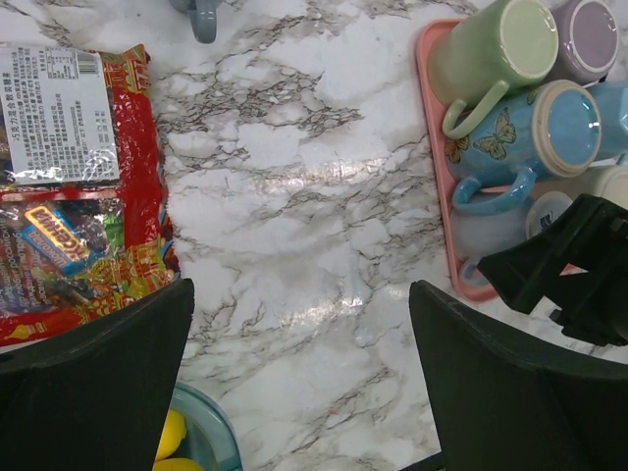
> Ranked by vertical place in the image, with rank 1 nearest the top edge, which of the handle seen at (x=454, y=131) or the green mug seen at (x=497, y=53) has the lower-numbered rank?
the green mug
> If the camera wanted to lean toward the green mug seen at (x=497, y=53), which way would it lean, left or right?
right
